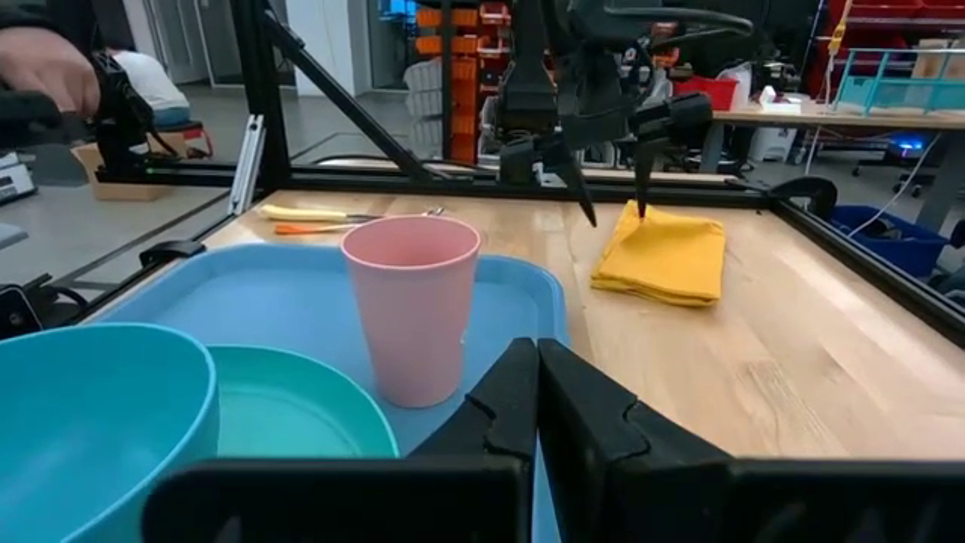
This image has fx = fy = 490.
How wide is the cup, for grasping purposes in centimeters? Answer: 6.5 centimetres.
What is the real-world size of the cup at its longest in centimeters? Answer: 12.3 centimetres.
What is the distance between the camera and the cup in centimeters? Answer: 32.2 centimetres.
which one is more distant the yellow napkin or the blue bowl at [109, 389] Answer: The yellow napkin.
